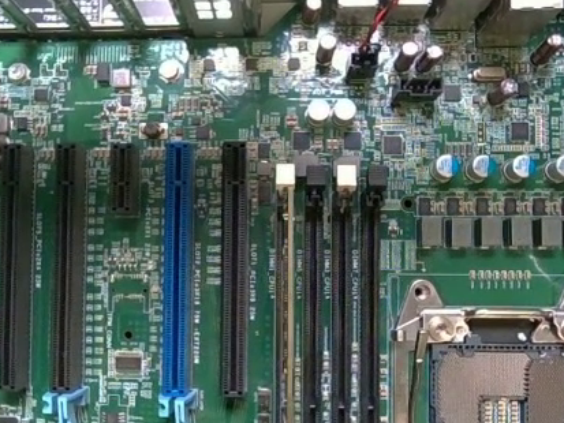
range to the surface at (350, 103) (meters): 0.20
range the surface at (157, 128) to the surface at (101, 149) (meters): 0.02
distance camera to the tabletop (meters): can't see any tabletop
